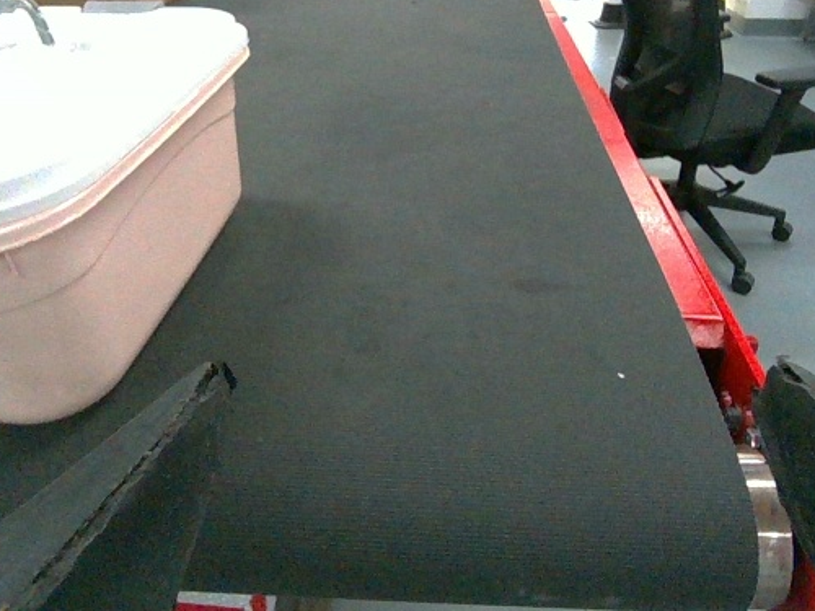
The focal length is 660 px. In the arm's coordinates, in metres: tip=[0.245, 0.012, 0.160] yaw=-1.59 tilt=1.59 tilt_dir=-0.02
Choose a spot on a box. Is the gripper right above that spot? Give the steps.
Box: at (44, 269)
Where the gripper would land: below the image
Error right in the image ~ -0.187 m
Error up in the image ~ 0.176 m
Image right, in the arm's axes = (cos(yaw), sin(yaw)) = (cos(-1.59), sin(-1.59)) = (-0.019, -1.000)
Image up, in the arm's axes = (-sin(yaw), cos(yaw)) = (1.000, -0.019)
Move = error right * image right + error up * image up = -0.187 * (-0.019, -1.000) + 0.176 * (1.000, -0.019) = (0.180, 0.184) m
Goal = tip + move = (0.245, 0.012) + (0.180, 0.184) = (0.425, 0.196) m
Distance to move = sqrt(0.180**2 + 0.184**2) = 0.257 m
Lined up (within 0.02 m)? 0.257 >= 0.02, so no
